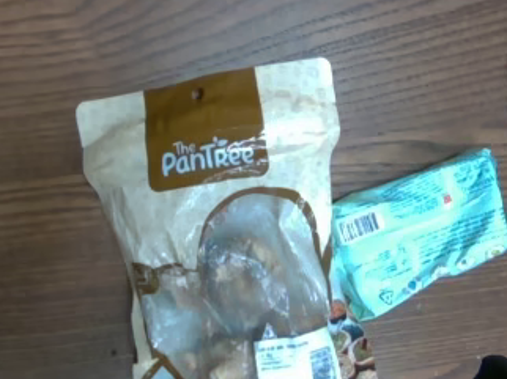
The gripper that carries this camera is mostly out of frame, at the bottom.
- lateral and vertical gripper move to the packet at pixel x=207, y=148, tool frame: Left by 0.01 m and down by 0.03 m.
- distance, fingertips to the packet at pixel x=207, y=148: 0.20 m.
